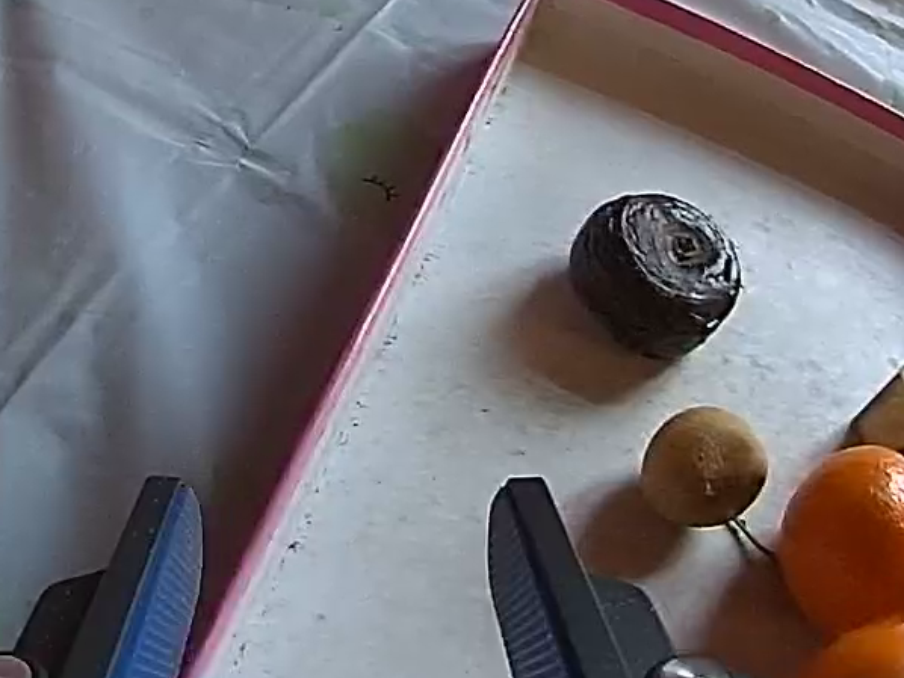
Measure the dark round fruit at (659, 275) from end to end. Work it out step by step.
True span ≈ 4.0 cm
Opposite edges: (599, 206), (711, 334)
Span in the image = √((711 - 599)² + (334 - 206)²) = 170 px
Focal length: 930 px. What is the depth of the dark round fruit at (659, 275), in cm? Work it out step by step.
Distance from the camera = focal length × true span / span in the image = 930 × 4.0 / 170 = 21.9 cm
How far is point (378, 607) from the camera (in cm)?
16.6
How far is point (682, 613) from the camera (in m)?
0.174
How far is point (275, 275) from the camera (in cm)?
22.0
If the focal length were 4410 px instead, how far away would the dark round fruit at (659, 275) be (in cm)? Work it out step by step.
Distance from the camera = focal length × true span / span in the image = 4410 × 4.0 / 170 = 103.8 cm
